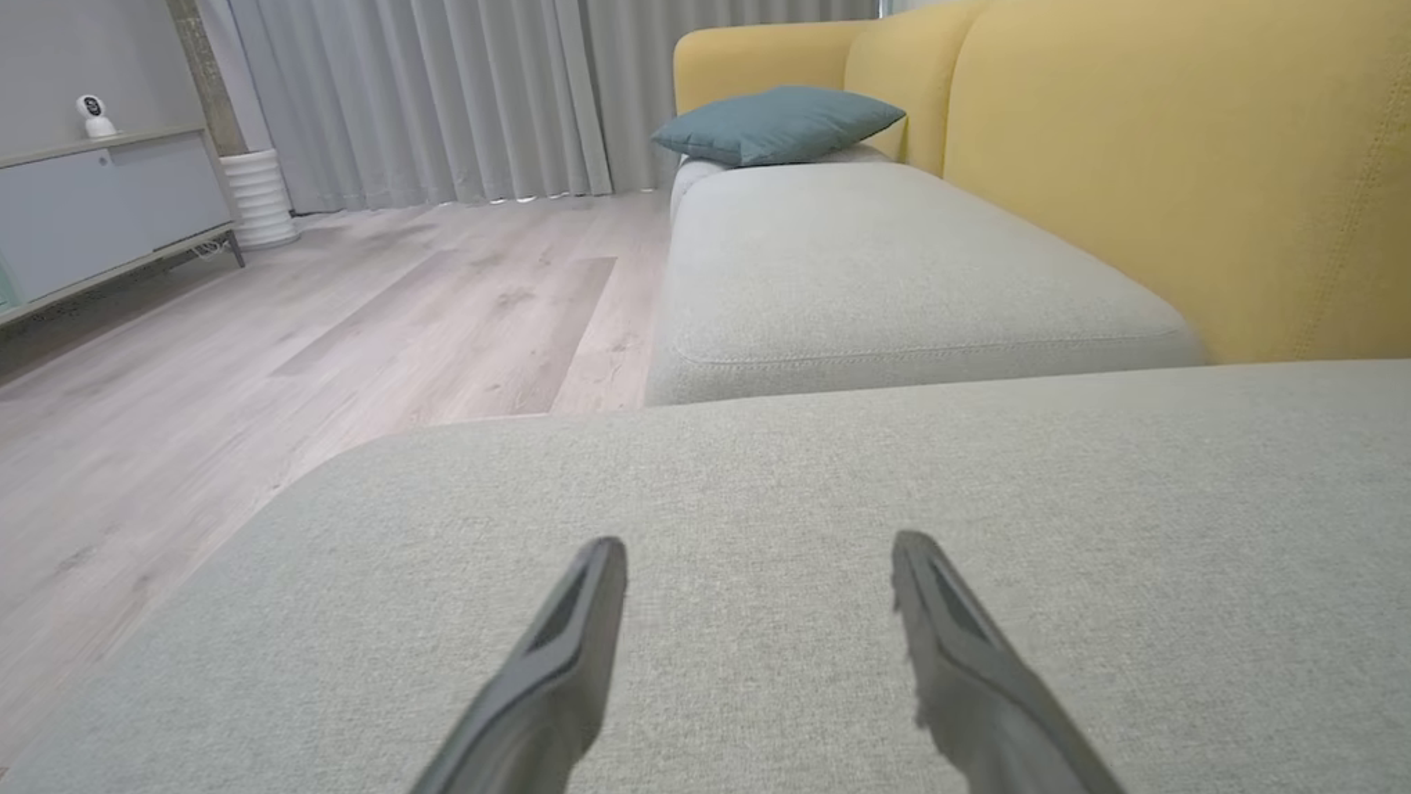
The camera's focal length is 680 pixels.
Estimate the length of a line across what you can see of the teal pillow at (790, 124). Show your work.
True size ≈ 65.3 cm
Endpoints: (653, 135), (905, 116)
Size in pixels = sqrt((905 - 653)^2 + (135 - 116)^2) = 253 px
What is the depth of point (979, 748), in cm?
7.6
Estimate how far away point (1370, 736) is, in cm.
21.6
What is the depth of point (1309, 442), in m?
0.365
